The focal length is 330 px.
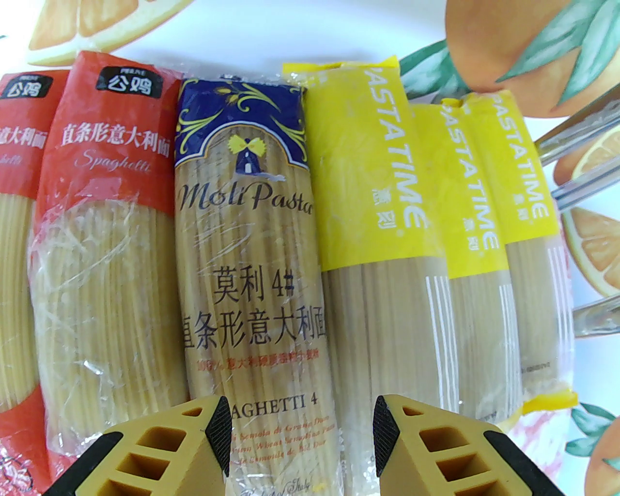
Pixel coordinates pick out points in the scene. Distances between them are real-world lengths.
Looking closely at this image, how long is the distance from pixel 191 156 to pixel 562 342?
279 millimetres

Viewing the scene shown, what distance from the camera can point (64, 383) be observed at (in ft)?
0.315

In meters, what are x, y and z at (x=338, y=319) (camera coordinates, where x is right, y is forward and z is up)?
(0.018, 0.156, -0.034)

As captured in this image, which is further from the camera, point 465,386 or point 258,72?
point 258,72

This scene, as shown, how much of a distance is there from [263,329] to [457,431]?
0.281 feet

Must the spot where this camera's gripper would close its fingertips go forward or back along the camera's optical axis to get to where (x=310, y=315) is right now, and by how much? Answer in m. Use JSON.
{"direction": "forward", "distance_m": 0.050}

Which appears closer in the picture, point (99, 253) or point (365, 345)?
point (99, 253)

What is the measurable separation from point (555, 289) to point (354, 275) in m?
0.175

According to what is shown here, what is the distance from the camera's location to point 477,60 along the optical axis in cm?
23.1

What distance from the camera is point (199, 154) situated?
5.58 inches

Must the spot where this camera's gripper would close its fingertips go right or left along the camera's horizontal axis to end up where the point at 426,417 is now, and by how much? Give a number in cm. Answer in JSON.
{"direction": "right", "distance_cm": 3.8}

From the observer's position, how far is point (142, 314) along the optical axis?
121 mm

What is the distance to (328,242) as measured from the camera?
0.165 m

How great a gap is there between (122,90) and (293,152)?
0.100m

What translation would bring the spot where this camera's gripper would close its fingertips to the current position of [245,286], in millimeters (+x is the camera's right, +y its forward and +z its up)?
(-17, 40, 31)

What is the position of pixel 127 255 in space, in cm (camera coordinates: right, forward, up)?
(-7.2, 12.3, -0.3)

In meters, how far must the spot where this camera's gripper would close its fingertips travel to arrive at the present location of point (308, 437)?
0.057

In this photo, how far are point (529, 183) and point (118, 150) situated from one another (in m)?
0.284

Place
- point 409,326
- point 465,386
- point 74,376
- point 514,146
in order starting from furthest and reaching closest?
point 514,146 > point 465,386 > point 409,326 > point 74,376

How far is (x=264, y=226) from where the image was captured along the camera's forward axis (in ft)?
0.469

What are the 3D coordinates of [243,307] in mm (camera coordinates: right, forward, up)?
(-23, 129, -23)

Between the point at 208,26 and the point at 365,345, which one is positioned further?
the point at 208,26

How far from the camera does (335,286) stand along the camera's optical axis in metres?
0.160

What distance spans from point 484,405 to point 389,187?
0.149 m

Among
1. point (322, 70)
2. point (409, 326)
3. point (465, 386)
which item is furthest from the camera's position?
point (322, 70)

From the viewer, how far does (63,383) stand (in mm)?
96

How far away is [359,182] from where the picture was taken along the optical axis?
16.8cm
